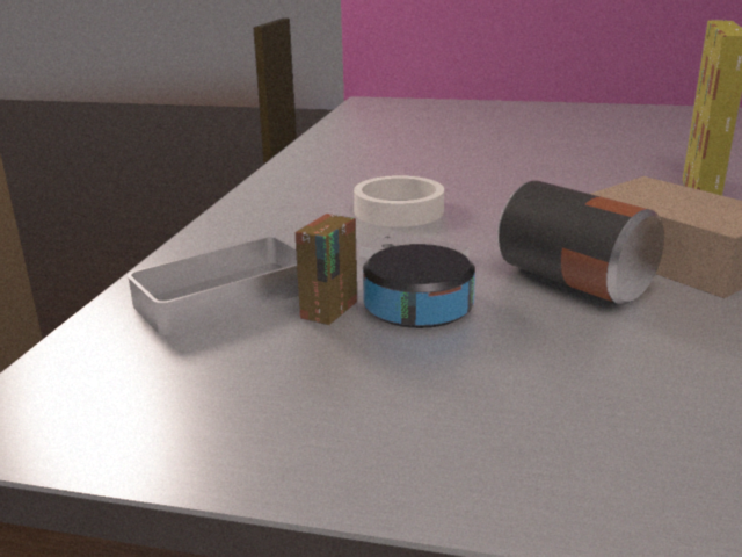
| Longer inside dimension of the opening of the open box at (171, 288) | 5.0 inches |
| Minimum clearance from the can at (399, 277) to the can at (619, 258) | 1.6 inches |
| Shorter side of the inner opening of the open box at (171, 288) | 2.5 inches |
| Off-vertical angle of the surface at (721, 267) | 0 deg |
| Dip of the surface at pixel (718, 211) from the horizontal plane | 0 deg |
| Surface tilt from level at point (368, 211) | 90 deg |
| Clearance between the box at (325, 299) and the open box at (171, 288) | 0.7 inches |
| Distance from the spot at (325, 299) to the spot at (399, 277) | 2.2 inches |
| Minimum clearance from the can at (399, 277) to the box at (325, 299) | 0.2 inches |
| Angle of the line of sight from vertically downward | 66 deg |
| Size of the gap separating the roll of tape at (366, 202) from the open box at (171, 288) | 5.1 inches |
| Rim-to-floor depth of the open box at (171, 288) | 0.9 inches |
